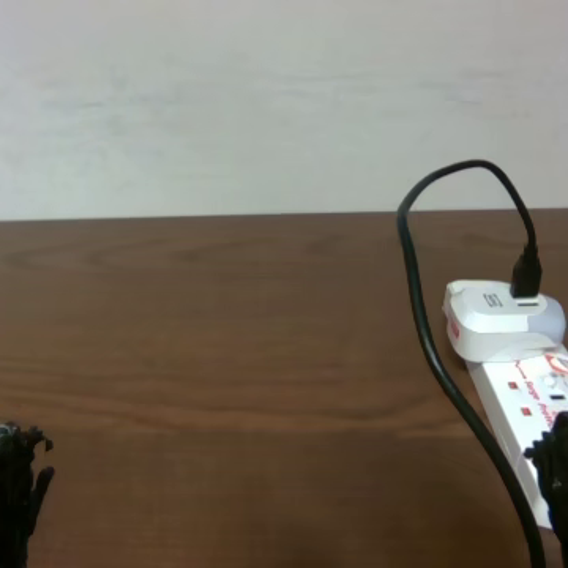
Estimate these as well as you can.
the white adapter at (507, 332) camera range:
33.0 cm
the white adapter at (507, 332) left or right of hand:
Right
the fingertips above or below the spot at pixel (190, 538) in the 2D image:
Above
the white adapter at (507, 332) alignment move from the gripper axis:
Right by 14.8 cm; down by 9.5 cm
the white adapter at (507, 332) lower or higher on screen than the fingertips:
Higher
